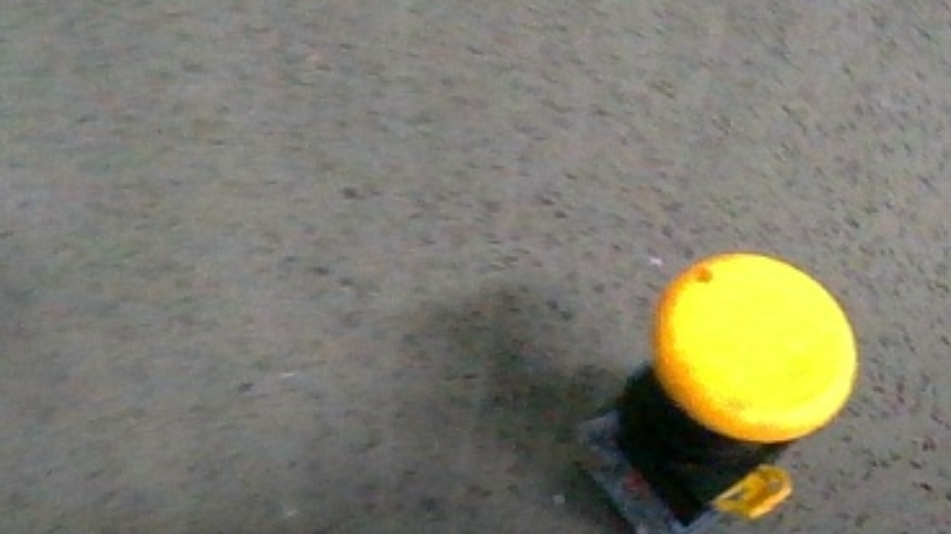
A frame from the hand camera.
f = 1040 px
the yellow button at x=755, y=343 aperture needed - 35 mm
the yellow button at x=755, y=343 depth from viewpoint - 175 mm
